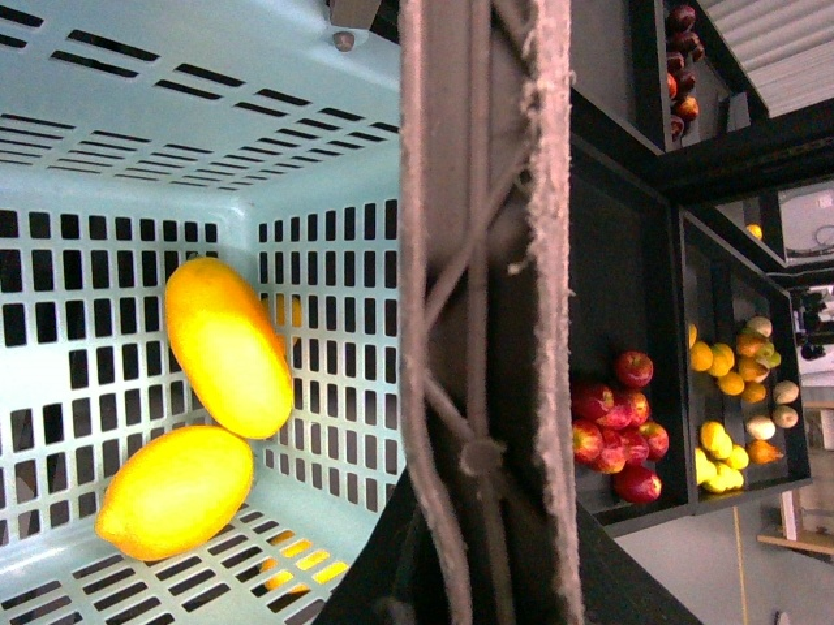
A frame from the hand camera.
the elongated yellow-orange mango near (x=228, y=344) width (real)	5 centimetres.
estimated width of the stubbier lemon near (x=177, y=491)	6 centimetres.
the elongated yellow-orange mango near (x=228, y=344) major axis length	11 centimetres.
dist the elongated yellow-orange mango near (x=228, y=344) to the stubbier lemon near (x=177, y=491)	8 centimetres.
